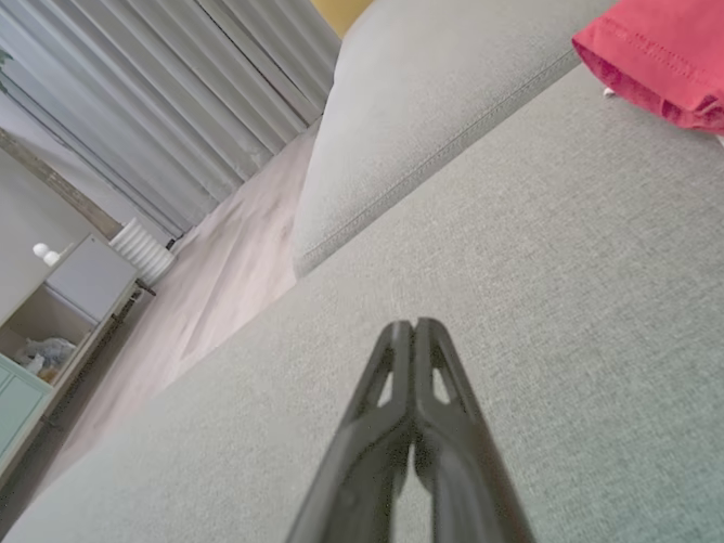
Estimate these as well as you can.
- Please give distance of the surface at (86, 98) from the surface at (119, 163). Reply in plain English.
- I get 0.46 meters.
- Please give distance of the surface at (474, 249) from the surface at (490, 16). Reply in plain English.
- I get 0.58 meters.
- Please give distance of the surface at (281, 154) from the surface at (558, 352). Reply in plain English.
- I get 3.59 meters.
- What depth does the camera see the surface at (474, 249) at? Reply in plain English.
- It's about 0.29 meters away.
